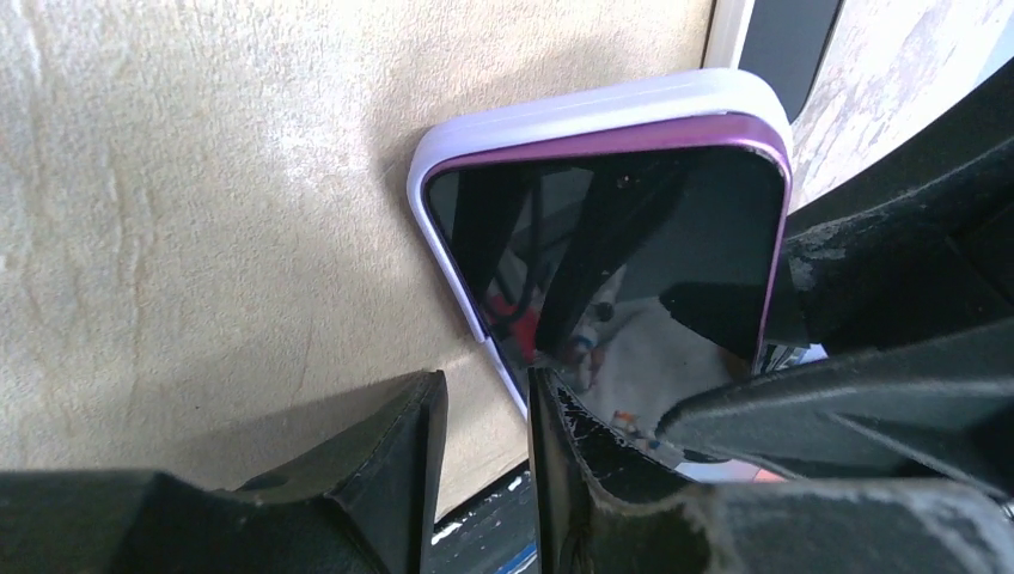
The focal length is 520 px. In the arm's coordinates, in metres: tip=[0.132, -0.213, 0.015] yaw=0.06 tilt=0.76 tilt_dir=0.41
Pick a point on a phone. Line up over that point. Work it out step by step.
Phone: at (600, 196)
Spot straight below the gripper: (462, 357)
Offset right in the image ≈ 0.015 m
Offset up in the image ≈ 0.059 m
Image right, in the arm's axes = (cos(yaw), sin(yaw)) = (cos(0.06), sin(0.06)) = (0.998, 0.060)
Image up, in the arm's axes = (-sin(yaw), cos(yaw)) = (-0.060, 0.998)
Move = offset right × image right + offset up × image up = 0.015 × (0.998, 0.060) + 0.059 × (-0.060, 0.998) = (0.011, 0.060) m
Goal = tip + move = (0.132, -0.213) + (0.011, 0.060) = (0.143, -0.153) m
Length of the move = √(0.011² + 0.060²) = 0.061 m
Lined up before the move (within 0.02 m)? 0.061 ≥ 0.02, so no
